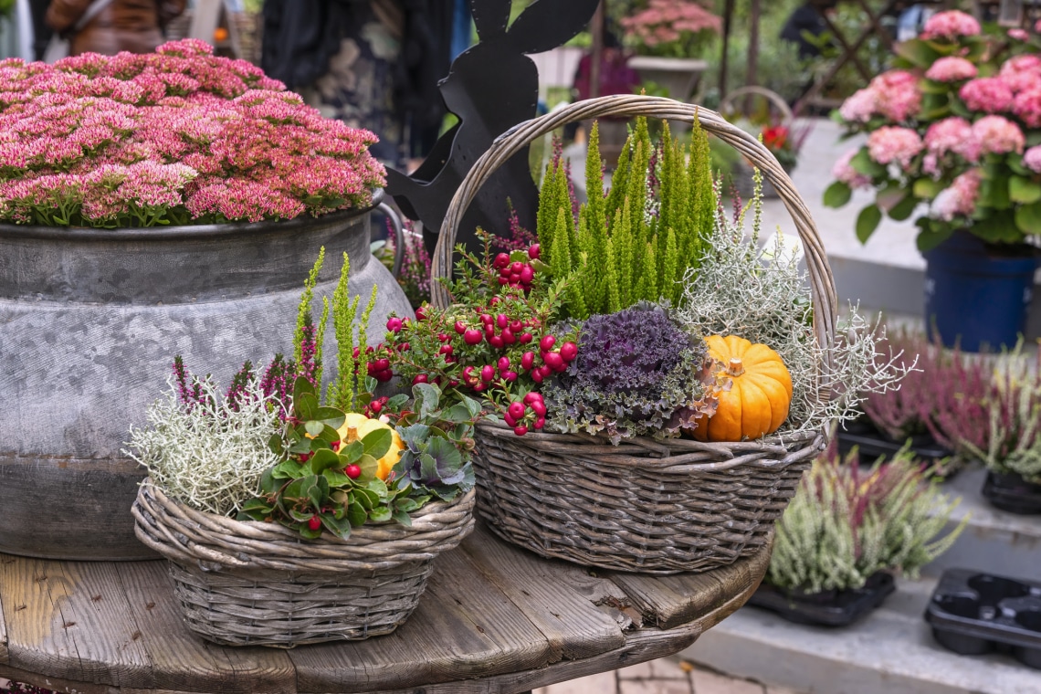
Q: how wide the wicker basket handle @ (668, 113) is?
A: 0.33 metres
Q: Quick check: width of the yellow gourd @ (746, 391)?
A: 0.09 metres
Q: How far is the yellow gourd @ (746, 391) from me, looking through this camera?
A: 1.40 metres
Q: Can you tell how far the wicker basket handle @ (668, 113) is from the camera?
A: 1.50 metres
